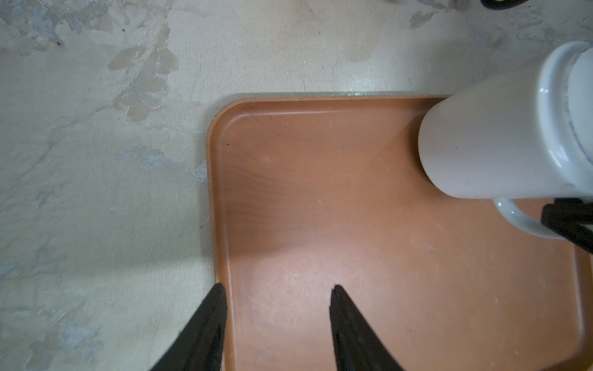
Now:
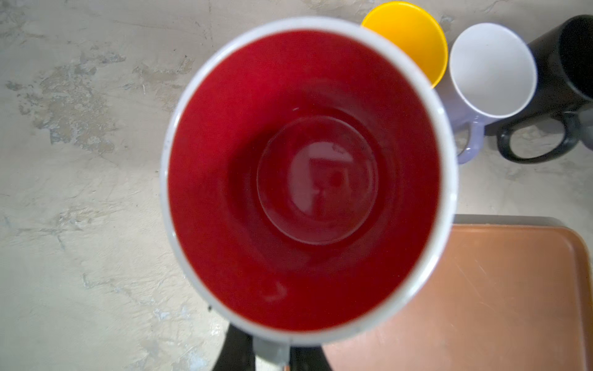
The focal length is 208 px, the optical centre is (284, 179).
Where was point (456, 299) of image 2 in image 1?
[441, 192]
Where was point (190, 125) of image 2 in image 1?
moved
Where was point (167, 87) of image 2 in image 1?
out of view
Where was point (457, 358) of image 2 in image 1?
[445, 263]
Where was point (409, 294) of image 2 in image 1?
moved
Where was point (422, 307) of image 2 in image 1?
[402, 208]
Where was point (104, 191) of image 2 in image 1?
out of view
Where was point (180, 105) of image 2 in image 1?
moved
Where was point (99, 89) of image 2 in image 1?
out of view
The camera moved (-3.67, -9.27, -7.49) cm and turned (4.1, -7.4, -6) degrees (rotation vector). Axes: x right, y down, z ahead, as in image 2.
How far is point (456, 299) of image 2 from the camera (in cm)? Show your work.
In image 1: (441, 192)
Lens distortion: small, but non-square pixels can throw off triangulation
Estimated depth ≈ 25.0 cm
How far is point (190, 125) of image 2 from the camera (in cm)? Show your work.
In image 1: it moved, so can't triangulate
Estimated depth ≈ 7.0 cm
